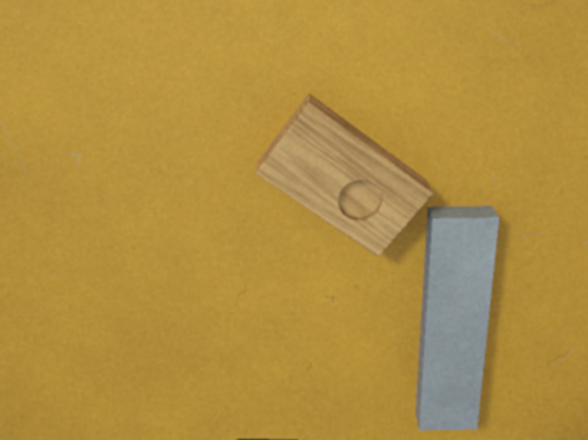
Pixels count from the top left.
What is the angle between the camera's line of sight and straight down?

roughly 23 degrees

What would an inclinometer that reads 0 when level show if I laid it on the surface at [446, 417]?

roughly 0 degrees

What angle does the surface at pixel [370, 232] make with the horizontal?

roughly 0 degrees

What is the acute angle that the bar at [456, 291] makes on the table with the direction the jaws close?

roughly 89 degrees

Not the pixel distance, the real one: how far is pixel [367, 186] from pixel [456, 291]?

roughly 0.06 metres

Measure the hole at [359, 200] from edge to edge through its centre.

roughly 0.02 metres

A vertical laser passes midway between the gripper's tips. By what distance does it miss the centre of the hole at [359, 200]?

roughly 0.04 metres

